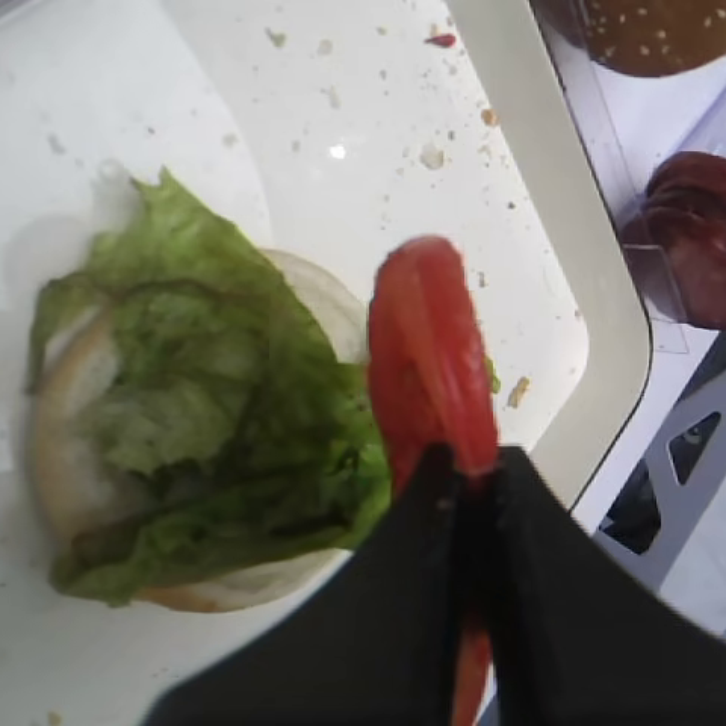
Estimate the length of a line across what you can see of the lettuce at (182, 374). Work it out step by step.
Actual size ≈ 8.1 cm
Opposite edges: (141, 211), (231, 570)
Size in pixels = √((231 - 141)² + (570 - 211)²) = 370 px
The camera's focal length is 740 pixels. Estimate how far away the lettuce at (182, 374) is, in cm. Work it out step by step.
Distance from the camera = focal length × actual size / size in pixels = 740 × 8.1 / 370 = 16.2 cm
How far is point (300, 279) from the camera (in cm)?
18.8
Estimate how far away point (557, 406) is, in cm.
29.9
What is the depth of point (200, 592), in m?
0.176
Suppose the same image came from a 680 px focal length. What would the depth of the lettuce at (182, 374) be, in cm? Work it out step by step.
Distance from the camera = focal length × actual size / size in pixels = 680 × 8.1 / 370 = 14.9 cm
